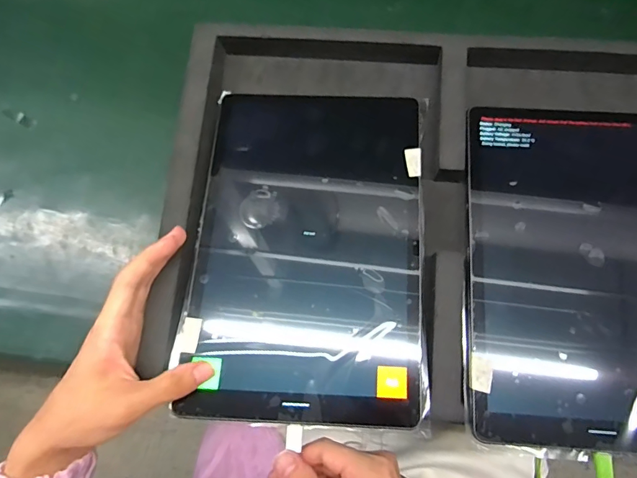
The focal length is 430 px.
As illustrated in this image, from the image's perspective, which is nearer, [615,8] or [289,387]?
[289,387]

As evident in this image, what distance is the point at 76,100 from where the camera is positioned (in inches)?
15.86

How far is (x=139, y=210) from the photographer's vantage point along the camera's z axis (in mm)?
377

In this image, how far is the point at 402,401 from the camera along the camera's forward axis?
28.0 centimetres

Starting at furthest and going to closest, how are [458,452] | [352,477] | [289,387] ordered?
[458,452], [289,387], [352,477]

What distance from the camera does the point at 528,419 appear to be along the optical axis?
0.886ft

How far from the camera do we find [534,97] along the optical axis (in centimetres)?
34.4

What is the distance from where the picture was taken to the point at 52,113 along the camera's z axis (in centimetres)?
40.0

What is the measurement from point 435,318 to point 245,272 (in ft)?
3.221

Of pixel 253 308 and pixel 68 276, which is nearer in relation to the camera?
pixel 68 276

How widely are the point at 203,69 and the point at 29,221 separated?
197mm

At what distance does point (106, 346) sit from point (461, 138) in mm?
290

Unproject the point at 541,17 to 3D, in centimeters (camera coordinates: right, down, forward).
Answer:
(19.5, -19.4, 36.0)

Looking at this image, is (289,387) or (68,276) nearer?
(289,387)

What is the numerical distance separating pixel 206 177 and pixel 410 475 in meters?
0.385

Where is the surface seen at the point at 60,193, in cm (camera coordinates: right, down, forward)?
(-22.1, -3.9, 38.6)

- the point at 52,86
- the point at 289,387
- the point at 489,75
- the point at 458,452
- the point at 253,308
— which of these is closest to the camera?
the point at 289,387

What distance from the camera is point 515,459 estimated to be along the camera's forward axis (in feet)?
1.502

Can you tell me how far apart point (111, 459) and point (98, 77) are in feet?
2.963

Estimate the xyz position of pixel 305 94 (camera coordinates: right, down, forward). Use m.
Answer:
(-0.010, -0.124, 0.367)

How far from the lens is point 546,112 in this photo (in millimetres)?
338

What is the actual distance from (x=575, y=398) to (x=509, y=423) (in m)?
0.048

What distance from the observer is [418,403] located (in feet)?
0.914
